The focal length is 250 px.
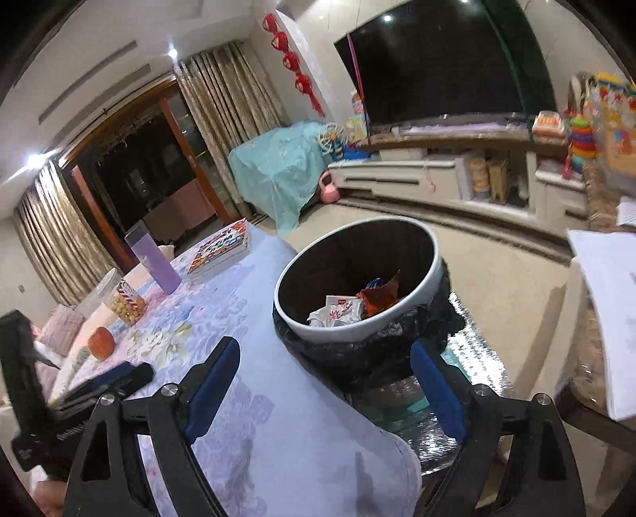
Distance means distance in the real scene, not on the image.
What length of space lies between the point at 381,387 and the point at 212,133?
9.347ft

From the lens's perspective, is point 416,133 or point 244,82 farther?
point 244,82

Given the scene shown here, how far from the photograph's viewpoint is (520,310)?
1.978 feet

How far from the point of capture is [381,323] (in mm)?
197

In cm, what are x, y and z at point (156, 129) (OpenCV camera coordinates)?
(-239.3, -206.0, 245.3)

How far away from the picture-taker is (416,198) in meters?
1.295

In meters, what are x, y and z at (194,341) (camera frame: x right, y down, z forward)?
(-0.197, 0.105, 0.330)

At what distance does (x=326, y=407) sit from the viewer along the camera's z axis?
0.653 ft

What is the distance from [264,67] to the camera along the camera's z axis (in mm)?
2111

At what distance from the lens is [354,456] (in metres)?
0.160

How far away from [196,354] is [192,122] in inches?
119.79

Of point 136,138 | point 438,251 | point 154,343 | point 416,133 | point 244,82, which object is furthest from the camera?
point 136,138

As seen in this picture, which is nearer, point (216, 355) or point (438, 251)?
point (216, 355)

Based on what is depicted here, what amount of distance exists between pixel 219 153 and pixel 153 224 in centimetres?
192.5

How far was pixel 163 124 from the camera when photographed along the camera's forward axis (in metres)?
2.467

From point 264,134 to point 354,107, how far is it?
114.2 cm

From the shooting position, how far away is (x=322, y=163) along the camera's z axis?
1907 mm

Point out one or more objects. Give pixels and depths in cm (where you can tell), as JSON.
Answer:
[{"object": "trash bin", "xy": [398, 308], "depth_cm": 19.6}, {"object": "orange-red wrapper", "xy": [380, 296], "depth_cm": 29.2}, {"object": "crumpled white wrapper", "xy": [338, 312], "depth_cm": 30.3}, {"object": "dark TV", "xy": [437, 60]}]
